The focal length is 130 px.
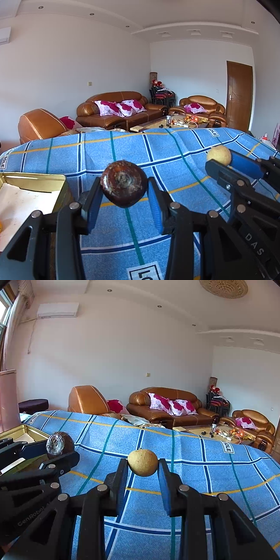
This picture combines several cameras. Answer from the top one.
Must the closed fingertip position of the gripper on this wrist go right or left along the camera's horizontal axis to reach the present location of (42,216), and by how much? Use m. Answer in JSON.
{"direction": "left", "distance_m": 0.044}

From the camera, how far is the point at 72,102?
228.9cm

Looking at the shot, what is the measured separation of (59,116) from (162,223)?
8.558ft

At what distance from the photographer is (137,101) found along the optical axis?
3067 mm

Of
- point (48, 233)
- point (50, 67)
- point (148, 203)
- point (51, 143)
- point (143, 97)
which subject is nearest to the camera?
point (48, 233)

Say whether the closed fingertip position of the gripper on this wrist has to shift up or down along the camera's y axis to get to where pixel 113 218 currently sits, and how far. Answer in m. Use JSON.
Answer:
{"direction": "down", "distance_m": 0.075}

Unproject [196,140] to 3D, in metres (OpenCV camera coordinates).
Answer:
(0.156, 0.001, 0.340)

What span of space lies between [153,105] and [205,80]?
75.19 inches

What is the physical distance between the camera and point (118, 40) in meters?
2.777

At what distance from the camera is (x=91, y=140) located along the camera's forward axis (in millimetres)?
295

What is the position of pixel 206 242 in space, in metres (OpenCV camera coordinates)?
(0.039, 0.055, 0.049)

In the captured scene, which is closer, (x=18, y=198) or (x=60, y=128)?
(x=18, y=198)

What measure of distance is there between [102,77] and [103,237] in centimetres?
314.5

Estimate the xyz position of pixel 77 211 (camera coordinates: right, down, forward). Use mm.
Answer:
(-37, 44, 65)

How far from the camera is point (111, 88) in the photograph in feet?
9.881

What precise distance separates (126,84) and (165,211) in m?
3.667

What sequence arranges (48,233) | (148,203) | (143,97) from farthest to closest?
(143,97), (148,203), (48,233)

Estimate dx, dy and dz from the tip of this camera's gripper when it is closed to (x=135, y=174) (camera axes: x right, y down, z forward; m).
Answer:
(0.011, -0.013, -0.021)

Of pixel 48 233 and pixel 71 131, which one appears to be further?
pixel 71 131

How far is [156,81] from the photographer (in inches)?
155.25

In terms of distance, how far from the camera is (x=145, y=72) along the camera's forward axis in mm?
3936

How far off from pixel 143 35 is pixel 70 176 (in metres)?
4.537

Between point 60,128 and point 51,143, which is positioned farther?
point 60,128

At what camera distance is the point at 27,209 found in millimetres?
142

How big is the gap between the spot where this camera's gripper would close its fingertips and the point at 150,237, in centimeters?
9.4

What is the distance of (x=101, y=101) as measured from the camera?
2.359 meters

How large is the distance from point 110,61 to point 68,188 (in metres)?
3.360
